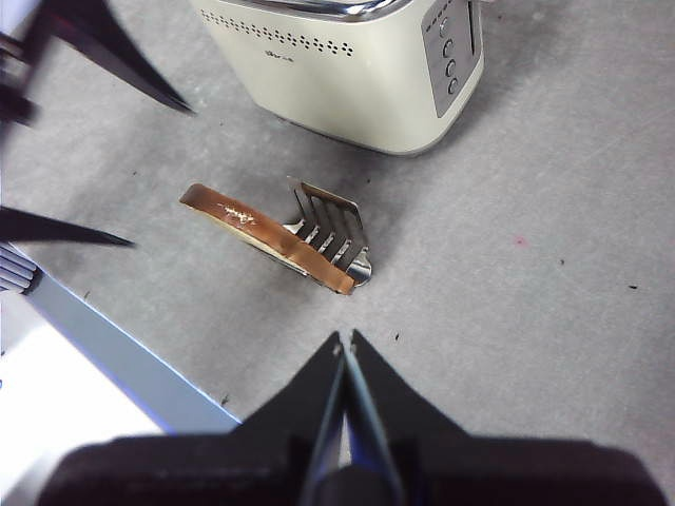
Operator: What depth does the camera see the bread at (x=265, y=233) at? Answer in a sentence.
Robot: The depth of the bread at (x=265, y=233) is 32.1cm.
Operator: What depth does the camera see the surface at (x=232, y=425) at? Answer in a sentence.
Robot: The depth of the surface at (x=232, y=425) is 41.2cm.
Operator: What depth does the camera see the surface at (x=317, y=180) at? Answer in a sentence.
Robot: The depth of the surface at (x=317, y=180) is 49.6cm.
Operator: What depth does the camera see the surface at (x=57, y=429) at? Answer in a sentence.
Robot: The depth of the surface at (x=57, y=429) is 46.0cm.
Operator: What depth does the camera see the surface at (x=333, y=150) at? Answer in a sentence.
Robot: The depth of the surface at (x=333, y=150) is 50.8cm.
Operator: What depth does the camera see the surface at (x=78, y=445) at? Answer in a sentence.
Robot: The depth of the surface at (x=78, y=445) is 44.6cm.
